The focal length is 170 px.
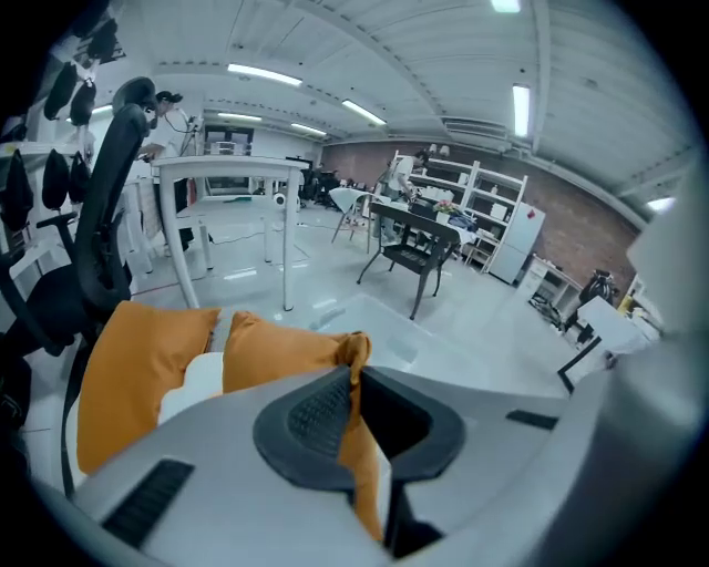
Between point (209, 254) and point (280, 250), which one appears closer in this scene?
point (209, 254)

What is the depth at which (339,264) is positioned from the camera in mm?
1703

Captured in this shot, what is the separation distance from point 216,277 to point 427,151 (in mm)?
4676

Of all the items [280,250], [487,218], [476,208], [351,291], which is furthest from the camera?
[476,208]

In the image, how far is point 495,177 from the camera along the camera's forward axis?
2.392 metres

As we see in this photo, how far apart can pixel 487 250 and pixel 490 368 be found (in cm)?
293.6

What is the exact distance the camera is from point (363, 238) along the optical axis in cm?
274.6

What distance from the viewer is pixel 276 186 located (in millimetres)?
3492

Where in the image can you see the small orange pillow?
(281, 348)

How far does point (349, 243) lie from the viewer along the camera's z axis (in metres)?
2.366

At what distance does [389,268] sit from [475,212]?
2.541 meters

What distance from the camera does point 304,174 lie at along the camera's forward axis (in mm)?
4330

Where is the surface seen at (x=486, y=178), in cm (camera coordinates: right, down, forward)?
(283.9, -221.9, 263.7)

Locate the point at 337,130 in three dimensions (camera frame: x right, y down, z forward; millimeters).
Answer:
(-512, -5171, 4463)

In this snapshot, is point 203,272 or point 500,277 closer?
point 203,272

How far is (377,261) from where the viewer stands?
77.00 inches

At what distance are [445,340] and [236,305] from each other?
1.385 m

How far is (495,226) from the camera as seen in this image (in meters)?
2.683
